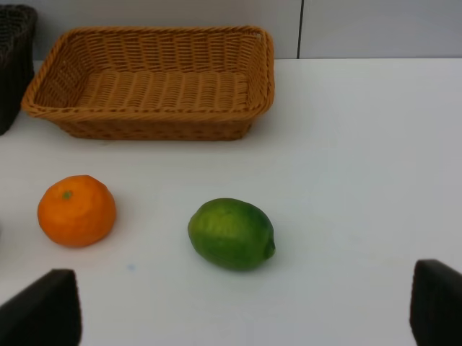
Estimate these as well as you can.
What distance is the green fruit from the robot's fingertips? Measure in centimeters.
26.7
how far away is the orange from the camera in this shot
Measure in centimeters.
41.9
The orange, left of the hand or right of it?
left
